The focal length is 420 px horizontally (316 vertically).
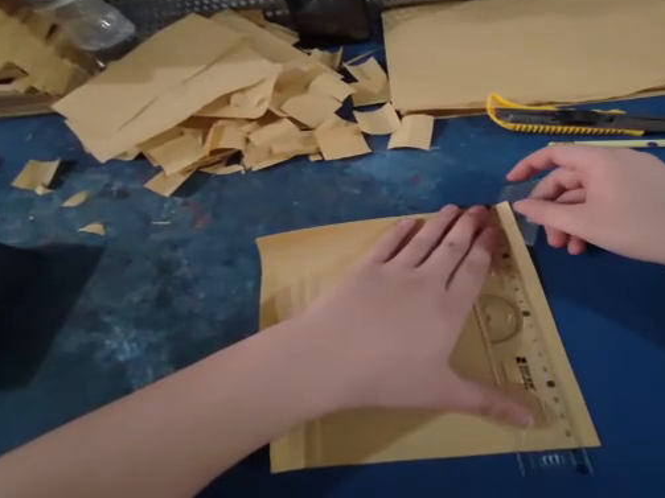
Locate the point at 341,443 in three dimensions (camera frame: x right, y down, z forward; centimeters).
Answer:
(0.8, 14.3, 26.8)

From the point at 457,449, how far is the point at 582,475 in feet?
0.21

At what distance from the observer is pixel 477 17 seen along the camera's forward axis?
36.6 cm

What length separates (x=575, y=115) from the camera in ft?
0.94

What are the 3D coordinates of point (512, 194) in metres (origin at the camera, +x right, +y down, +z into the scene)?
(0.130, -0.052, 0.283)

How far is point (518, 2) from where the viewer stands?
14.16 inches

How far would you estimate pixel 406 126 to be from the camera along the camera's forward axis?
0.33 m

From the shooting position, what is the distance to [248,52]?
0.38m

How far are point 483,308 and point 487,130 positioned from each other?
190mm

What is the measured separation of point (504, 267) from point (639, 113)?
196 mm

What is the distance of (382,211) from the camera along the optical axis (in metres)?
0.32

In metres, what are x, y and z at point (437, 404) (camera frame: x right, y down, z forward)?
(0.055, 0.102, 0.228)

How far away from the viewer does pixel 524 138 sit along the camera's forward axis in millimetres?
312

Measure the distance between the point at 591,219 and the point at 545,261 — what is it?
0.05 metres

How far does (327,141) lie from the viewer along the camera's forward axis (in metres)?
0.35

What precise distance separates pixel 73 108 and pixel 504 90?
0.40m

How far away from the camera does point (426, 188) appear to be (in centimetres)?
31.6

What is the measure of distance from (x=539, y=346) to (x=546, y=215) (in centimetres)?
10.4
